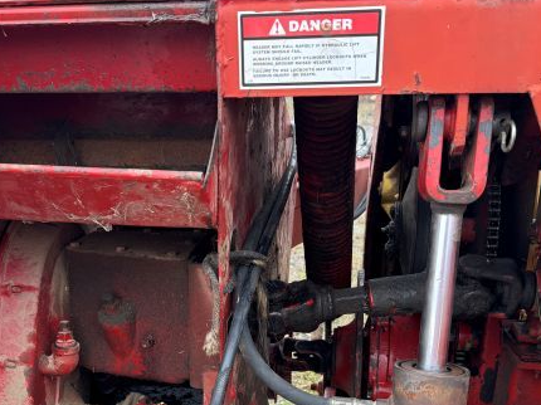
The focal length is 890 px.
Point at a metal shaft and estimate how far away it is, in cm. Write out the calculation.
Position in the image: (439, 287)
Edges: (430, 370), (448, 208)
Apparent span = √((448 - 430)² + (370 - 208)²) = 163 px
Actual span ≈ 16.6 cm
Depth = focal length × actual span / apparent span = 890 × 16.6 / 163 = 90.6 cm
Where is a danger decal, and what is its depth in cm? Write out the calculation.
Position in the image: (311, 48)
Edges: (239, 53), (381, 44)
Apparent span = √((381 - 239)² + (53 - 44)²) = 142 px
Actual span ≈ 13.5 cm
Depth = focal length × actual span / apparent span = 890 × 13.5 / 142 = 84.6 cm
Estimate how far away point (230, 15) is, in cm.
85.2
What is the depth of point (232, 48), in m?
0.86
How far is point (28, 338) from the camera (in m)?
1.15
